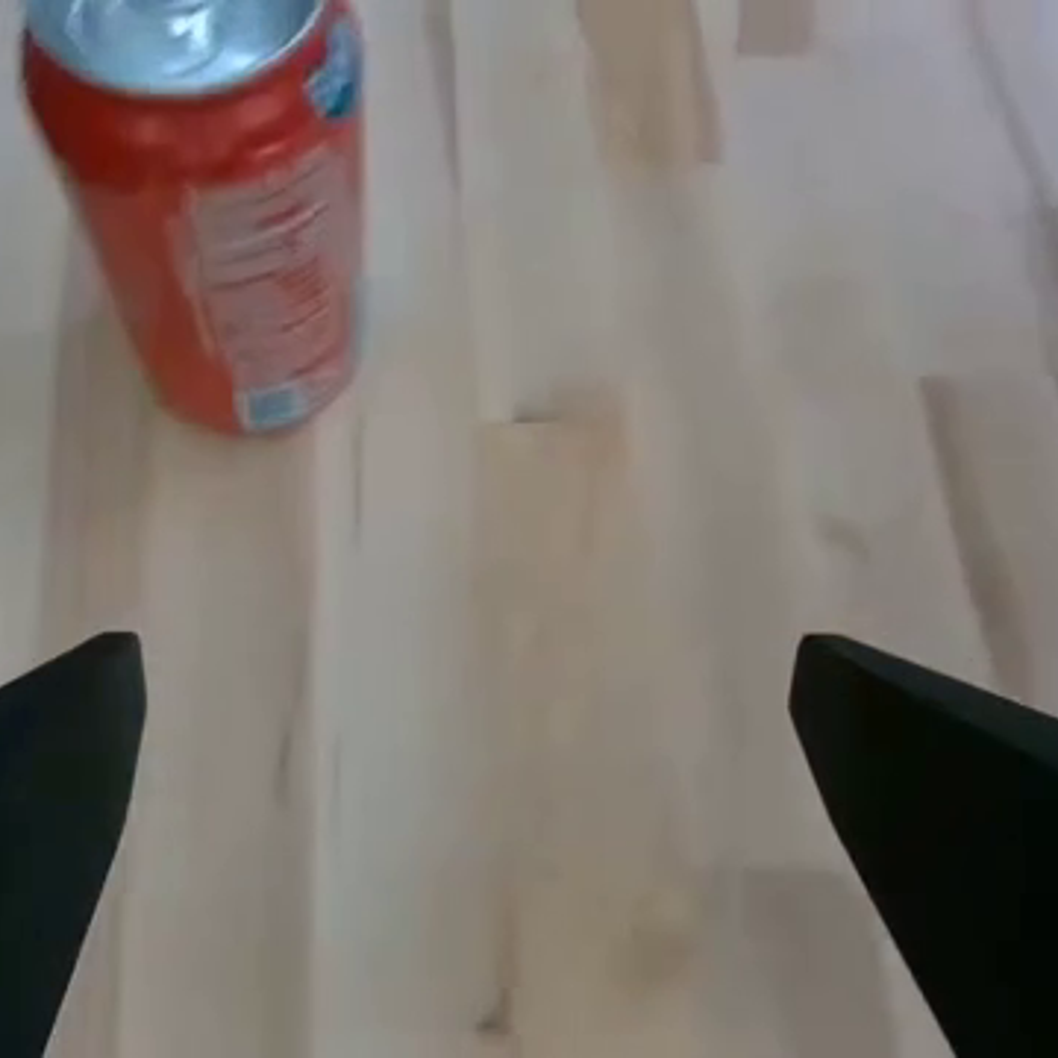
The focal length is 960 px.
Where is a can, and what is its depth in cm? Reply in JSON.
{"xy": [195, 92], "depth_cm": 16.2}
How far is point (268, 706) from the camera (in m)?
0.24
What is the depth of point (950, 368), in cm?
28.4
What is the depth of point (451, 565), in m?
0.26
